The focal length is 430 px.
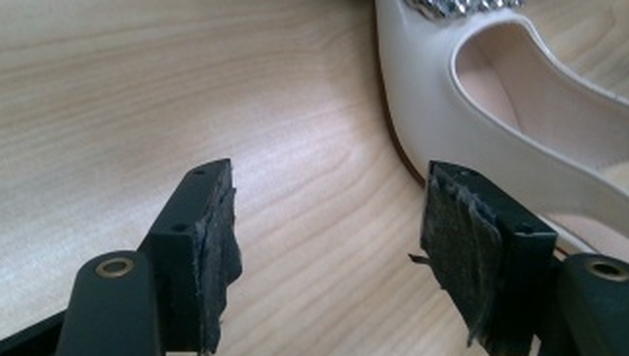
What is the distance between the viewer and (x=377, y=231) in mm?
173

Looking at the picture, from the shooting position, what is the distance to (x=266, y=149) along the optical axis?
6.51 inches

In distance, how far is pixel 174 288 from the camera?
0.072 metres

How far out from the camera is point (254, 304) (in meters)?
0.141

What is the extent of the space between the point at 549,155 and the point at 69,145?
0.157 metres

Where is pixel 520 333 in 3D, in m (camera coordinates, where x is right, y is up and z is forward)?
(0.038, -0.029, 0.080)

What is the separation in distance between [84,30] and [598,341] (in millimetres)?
171

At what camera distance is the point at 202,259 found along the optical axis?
75 mm

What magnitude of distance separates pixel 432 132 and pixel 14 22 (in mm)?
159

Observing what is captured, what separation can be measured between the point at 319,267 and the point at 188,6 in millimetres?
119

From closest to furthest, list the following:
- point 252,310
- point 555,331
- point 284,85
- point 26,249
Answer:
point 555,331
point 26,249
point 252,310
point 284,85

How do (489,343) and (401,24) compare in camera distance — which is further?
(401,24)

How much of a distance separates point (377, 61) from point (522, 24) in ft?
0.209

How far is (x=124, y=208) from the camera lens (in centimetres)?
13.4

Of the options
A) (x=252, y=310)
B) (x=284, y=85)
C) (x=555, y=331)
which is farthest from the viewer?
(x=284, y=85)

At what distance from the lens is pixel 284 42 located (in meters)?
0.190

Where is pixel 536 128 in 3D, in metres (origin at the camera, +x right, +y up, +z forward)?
(0.106, 0.024, 0.210)

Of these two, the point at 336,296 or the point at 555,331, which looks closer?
the point at 555,331

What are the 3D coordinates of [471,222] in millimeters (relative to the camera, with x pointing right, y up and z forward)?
(31, -9, 86)

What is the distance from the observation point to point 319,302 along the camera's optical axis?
0.152m

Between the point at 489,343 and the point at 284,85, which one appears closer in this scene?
the point at 489,343

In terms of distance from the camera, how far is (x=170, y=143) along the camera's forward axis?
14.9cm

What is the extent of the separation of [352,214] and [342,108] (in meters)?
0.049
